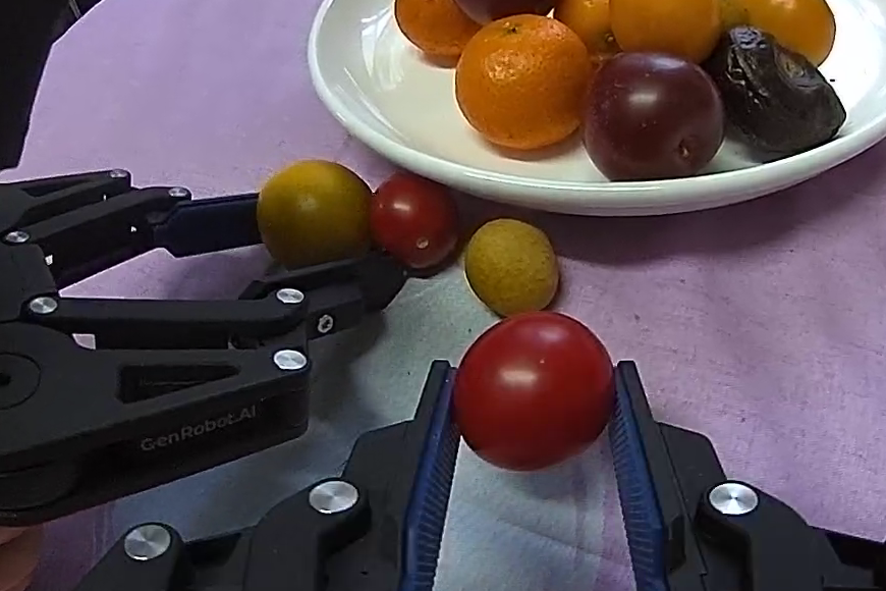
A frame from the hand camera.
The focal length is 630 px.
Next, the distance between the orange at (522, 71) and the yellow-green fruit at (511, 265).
2.4 inches
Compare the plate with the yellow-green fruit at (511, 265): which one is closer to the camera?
the yellow-green fruit
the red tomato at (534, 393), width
1.1 inches
